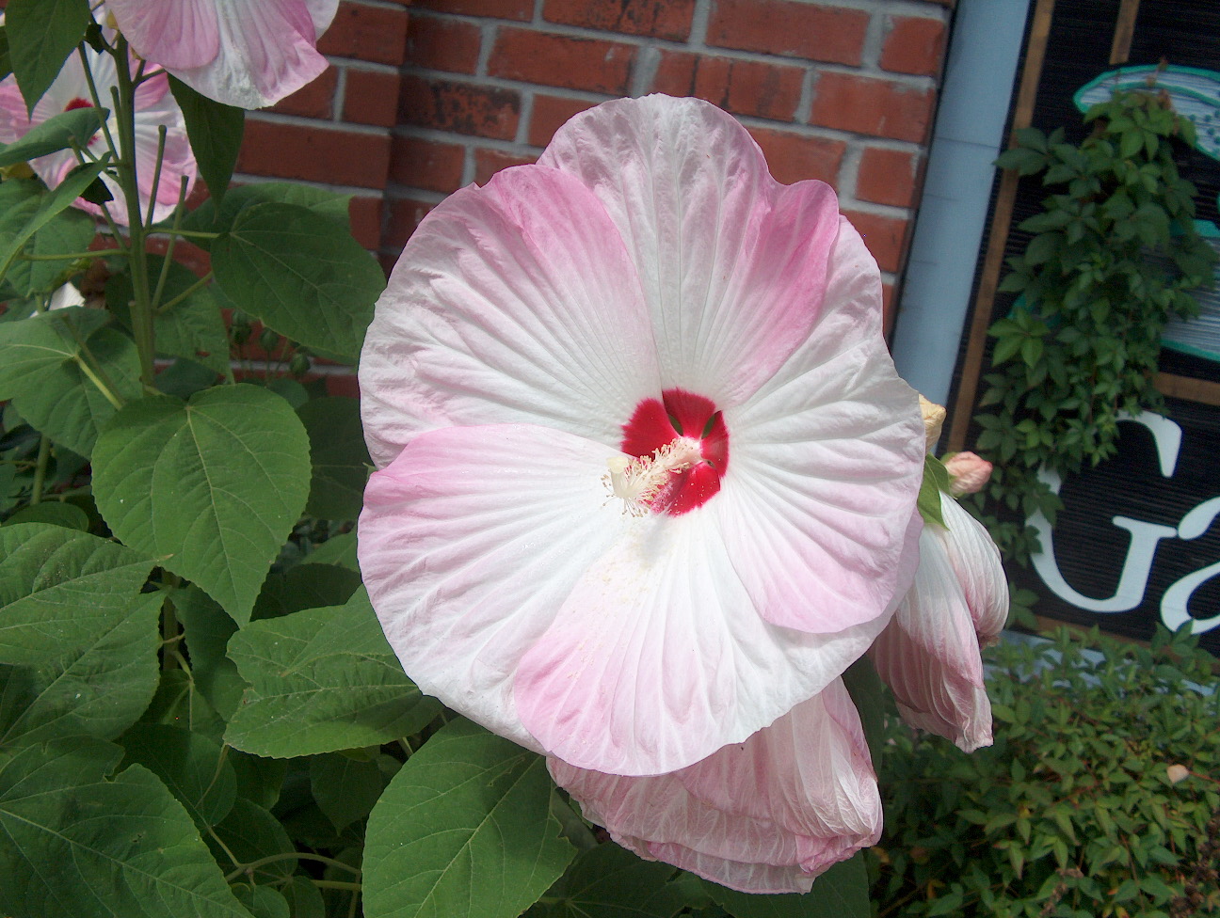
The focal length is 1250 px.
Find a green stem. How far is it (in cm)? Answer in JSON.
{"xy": [133, 213], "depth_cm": 70.5}
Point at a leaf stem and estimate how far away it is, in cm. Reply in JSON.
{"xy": [292, 857], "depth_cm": 66.6}
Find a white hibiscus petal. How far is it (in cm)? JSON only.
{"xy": [481, 554], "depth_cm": 49.2}
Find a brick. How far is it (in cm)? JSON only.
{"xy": [313, 153], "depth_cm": 137.3}
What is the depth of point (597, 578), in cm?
49.3
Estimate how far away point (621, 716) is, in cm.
45.7
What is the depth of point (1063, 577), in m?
1.68
